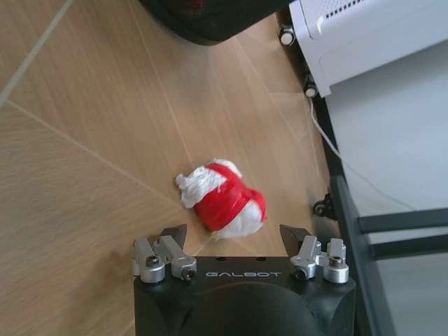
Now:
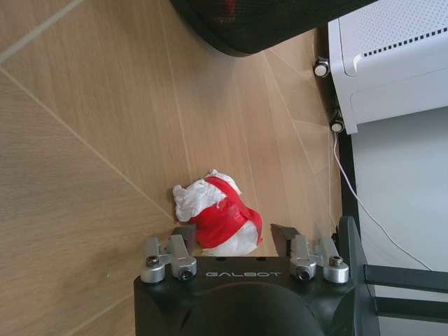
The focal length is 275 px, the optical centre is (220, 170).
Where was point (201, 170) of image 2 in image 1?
[199, 157]
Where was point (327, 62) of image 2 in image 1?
[291, 29]
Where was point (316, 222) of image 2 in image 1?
[308, 187]
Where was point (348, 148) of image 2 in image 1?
[324, 111]
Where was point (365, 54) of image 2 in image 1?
[327, 16]
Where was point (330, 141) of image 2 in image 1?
[306, 106]
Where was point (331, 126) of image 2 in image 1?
[305, 92]
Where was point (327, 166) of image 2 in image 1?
[308, 132]
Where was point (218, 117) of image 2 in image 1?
[205, 106]
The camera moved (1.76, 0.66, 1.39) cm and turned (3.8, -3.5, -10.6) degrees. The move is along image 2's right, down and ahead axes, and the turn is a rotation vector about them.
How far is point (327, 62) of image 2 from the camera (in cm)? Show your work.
Same point in image 1: (291, 29)
Lens distortion: small
Without the rotation = (291, 29) rotated by (-3.8, 3.5, 10.6) degrees = (330, 65)
Shift in x = 330 − 327 = 3 px, too small to triangulate
Depth by eye ≈ 96.4 cm
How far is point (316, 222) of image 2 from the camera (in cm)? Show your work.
Same point in image 1: (308, 187)
Lens distortion: small
Without the rotation = (308, 187) rotated by (-3.8, 3.5, 10.6) degrees = (321, 224)
Shift in x = 321 − 316 = 5 px, too small to triangulate
Depth by eye ≈ 69.5 cm
